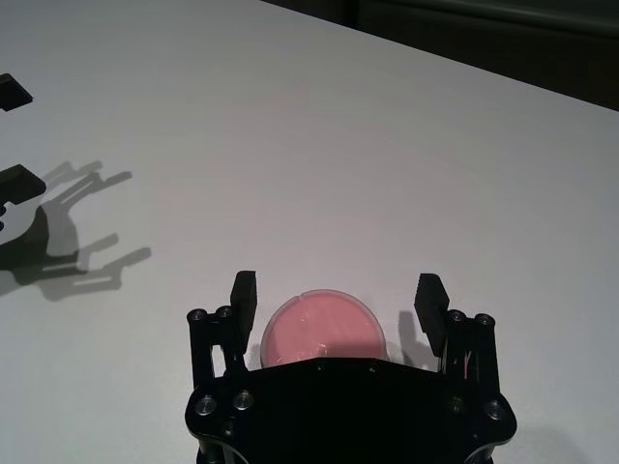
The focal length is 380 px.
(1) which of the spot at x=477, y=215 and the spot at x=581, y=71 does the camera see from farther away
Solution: The spot at x=581, y=71
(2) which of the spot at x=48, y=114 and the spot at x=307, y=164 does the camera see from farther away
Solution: The spot at x=48, y=114
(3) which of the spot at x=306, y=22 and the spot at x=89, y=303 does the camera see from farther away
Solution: The spot at x=306, y=22
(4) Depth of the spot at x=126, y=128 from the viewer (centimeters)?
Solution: 35.0 cm
